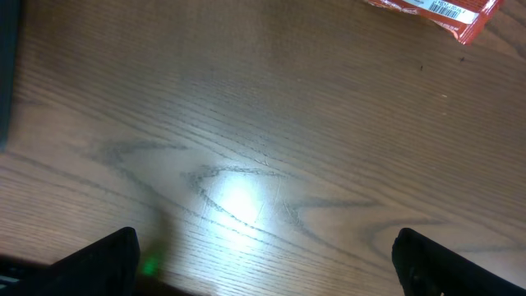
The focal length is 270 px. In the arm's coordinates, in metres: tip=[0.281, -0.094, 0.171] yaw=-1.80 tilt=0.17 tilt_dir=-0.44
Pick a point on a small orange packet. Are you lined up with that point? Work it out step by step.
Small orange packet: pixel (463, 16)
Spot straight below the gripper: (257, 130)
Gap right in the picture ≈ 0.169 m
Gap up in the picture ≈ 0.104 m
Picture right, in the arm's axes = (cos(yaw), sin(yaw)) = (cos(-1.80), sin(-1.80)) = (-0.227, -0.974)
Picture up, in the arm's axes = (-sin(yaw), cos(yaw)) = (0.974, -0.227)
Move = gap right · picture right + gap up · picture up = 0.169 · (-0.227, -0.974) + 0.104 · (0.974, -0.227) = (0.063, -0.188) m
Target = tip + move = (0.281, -0.094) + (0.063, -0.188) = (0.344, -0.282) m
Length of the move = √(0.063² + (-0.188)²) = 0.198 m
Lined up (within 0.02 m)? 0.198 ≥ 0.02, so no
